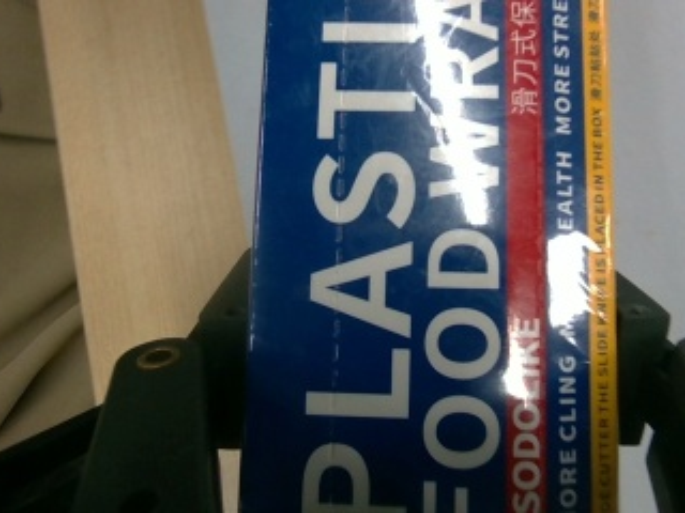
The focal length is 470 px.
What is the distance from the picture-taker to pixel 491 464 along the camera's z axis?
65mm

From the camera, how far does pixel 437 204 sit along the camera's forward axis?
7.0cm

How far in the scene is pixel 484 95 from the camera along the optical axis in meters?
0.07

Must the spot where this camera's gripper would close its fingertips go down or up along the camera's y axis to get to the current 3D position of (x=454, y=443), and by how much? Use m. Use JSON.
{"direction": "down", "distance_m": 0.021}

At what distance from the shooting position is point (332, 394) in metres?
0.07

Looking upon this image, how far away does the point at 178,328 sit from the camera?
0.17 m

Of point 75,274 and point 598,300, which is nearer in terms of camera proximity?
point 598,300

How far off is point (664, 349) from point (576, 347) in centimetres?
1.9

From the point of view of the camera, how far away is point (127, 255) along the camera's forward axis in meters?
0.18

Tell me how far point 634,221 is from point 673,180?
0.055ft

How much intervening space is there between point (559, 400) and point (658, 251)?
8.9cm

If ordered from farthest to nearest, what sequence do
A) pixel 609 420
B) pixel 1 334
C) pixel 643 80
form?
1. pixel 1 334
2. pixel 643 80
3. pixel 609 420

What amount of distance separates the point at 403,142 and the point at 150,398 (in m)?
0.05

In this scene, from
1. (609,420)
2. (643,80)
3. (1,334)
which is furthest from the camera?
(1,334)

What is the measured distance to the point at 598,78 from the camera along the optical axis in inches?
2.70

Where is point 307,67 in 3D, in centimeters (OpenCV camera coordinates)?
(-0.5, -3.0, 7.4)

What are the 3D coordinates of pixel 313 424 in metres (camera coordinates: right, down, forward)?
(-0.004, 0.025, 0.070)

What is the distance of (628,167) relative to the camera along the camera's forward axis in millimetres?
131

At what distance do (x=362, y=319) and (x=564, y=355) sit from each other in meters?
0.03

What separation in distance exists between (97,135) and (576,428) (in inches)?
7.53

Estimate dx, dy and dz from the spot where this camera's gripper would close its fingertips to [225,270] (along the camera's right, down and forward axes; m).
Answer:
(-0.060, -0.002, 0.058)

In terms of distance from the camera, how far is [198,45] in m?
0.18

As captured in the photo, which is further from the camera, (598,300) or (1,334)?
(1,334)

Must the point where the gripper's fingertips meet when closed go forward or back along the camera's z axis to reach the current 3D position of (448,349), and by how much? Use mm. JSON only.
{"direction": "back", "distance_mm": 43}

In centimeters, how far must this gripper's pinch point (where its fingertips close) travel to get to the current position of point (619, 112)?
8.5

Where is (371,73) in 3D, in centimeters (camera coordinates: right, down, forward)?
(0.5, -2.9, 7.3)
